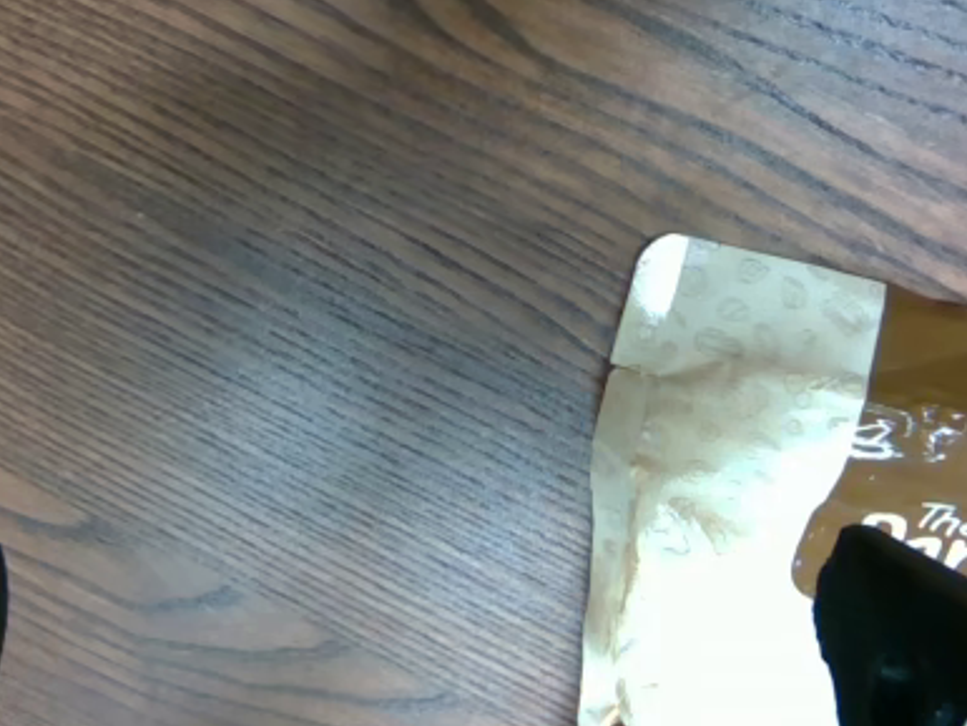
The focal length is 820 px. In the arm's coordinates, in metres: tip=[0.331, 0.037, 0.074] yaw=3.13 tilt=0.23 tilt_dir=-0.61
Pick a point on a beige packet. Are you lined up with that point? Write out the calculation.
Beige packet: pixel (827, 403)
Going straight down, the gripper lands at: (454, 325)
Error right in the image ≈ 0.069 m
Error up in the image ≈ -0.004 m
Image right, in the arm's axes = (cos(yaw), sin(yaw)) = (cos(3.13), sin(3.13)) = (-1.000, 0.012)
Image up, in the arm's axes = (-sin(yaw), cos(yaw)) = (-0.012, -1.000)
Move = error right × image right + error up × image up = 0.069 × (-1.000, 0.012) + (-0.004) × (-0.012, -1.000) = (-0.069, 0.005) m
Target = tip + move = (0.331, 0.037) + (-0.069, 0.005) = (0.262, 0.042) m
Distance to move = √((-0.069)² + 0.005²) = 0.069 m
Lined up (within 0.02 m)? 0.069 ≥ 0.02, so no
